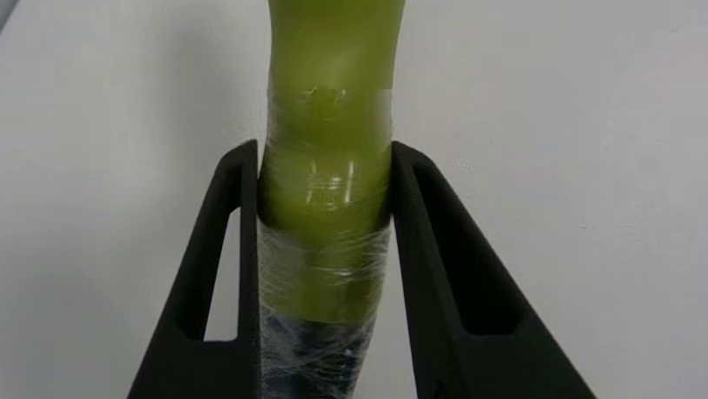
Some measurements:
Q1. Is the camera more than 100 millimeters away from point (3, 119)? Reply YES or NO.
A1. YES

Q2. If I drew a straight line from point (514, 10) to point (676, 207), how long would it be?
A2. roughly 85 millimeters

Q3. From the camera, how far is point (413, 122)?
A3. roughly 205 millimeters

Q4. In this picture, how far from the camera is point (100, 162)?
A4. roughly 217 millimeters

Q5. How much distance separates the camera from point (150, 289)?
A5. roughly 213 millimeters

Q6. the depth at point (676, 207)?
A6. roughly 196 millimeters

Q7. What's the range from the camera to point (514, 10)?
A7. roughly 203 millimeters

